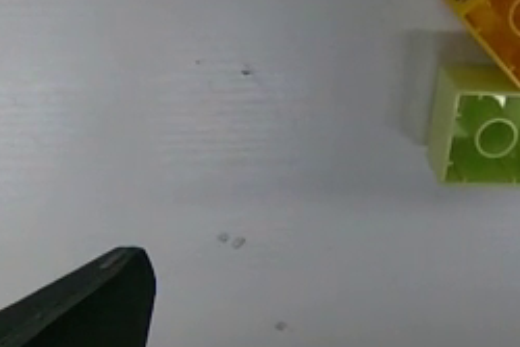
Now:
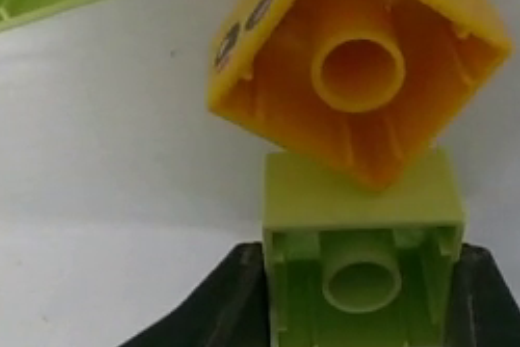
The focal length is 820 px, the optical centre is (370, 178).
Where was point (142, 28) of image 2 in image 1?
out of view
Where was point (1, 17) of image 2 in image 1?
out of view
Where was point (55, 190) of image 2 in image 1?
[322, 63]
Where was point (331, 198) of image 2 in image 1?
[495, 77]
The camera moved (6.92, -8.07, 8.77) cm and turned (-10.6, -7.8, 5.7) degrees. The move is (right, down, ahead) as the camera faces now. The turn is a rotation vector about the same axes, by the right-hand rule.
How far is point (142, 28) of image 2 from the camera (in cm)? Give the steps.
In image 1: out of view, so can't triangulate
Depth by eye ≈ 12.9 cm
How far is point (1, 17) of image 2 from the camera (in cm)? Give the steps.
In image 1: out of view, so can't triangulate
Depth by eye ≈ 10.2 cm
